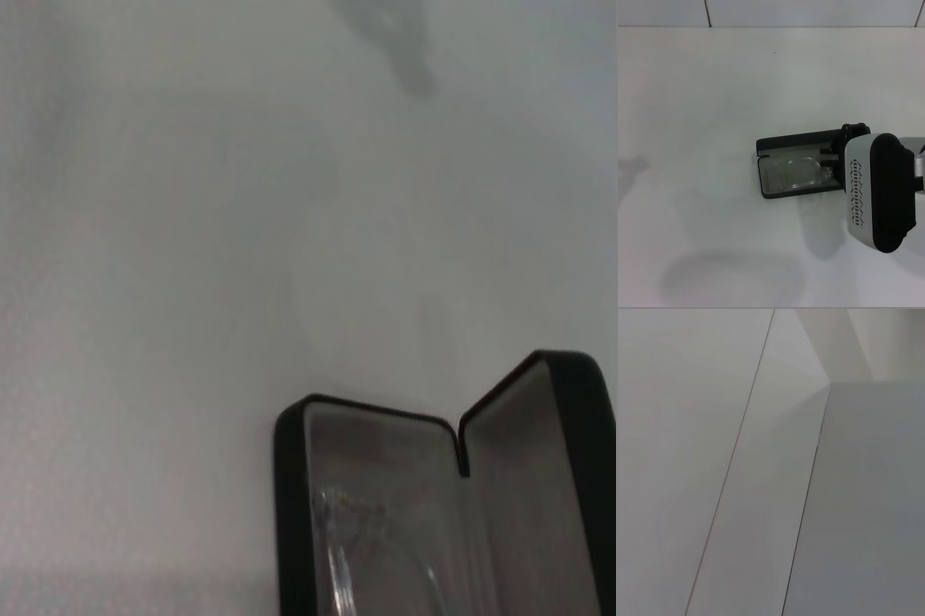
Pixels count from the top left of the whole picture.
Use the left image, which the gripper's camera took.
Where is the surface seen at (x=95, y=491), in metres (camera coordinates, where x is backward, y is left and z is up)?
(-0.176, 0.048, -0.041)

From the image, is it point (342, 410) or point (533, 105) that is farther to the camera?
point (533, 105)

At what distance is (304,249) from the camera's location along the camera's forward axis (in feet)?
0.803

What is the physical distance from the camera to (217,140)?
24.0 cm

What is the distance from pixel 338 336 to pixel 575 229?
171mm

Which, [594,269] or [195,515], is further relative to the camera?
[594,269]

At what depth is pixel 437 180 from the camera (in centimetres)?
30.5

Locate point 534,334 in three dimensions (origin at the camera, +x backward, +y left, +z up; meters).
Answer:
(-0.305, -0.089, -0.010)

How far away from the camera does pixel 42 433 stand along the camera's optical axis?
174mm

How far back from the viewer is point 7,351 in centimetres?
17.6

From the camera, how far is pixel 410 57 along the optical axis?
12.88 inches

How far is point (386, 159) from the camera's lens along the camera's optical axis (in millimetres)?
289

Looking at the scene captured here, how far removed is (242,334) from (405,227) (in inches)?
3.55

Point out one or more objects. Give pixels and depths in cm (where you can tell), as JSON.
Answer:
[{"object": "case", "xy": [294, 515], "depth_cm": 19.6}, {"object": "glasses", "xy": [351, 532]}]

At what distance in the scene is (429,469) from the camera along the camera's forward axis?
9.00 inches

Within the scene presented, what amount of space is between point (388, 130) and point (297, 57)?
0.145ft
